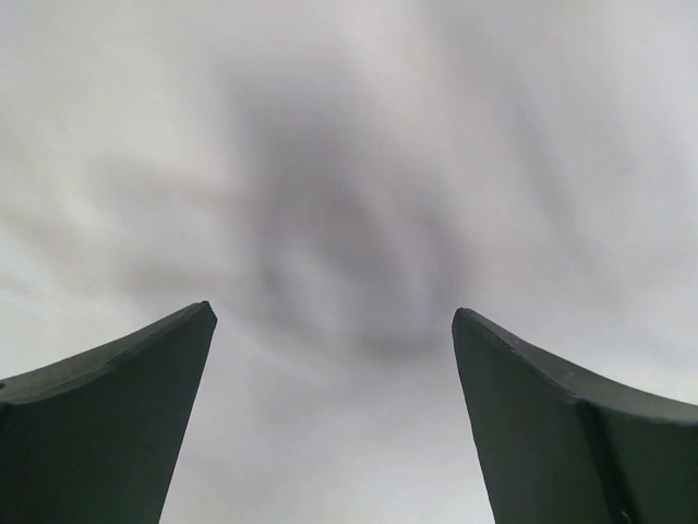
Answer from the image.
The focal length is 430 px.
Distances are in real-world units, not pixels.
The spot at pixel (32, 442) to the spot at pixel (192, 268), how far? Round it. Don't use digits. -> thirteen centimetres
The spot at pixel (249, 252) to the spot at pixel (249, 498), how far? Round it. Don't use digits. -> fifteen centimetres
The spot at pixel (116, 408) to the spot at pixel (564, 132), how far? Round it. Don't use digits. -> nineteen centimetres
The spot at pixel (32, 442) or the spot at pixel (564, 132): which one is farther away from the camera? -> the spot at pixel (564, 132)
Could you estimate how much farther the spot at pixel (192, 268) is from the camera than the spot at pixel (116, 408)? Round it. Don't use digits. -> ten centimetres
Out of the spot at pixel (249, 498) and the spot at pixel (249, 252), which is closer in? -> the spot at pixel (249, 252)
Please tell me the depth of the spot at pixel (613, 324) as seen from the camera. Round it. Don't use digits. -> twenty-two centimetres
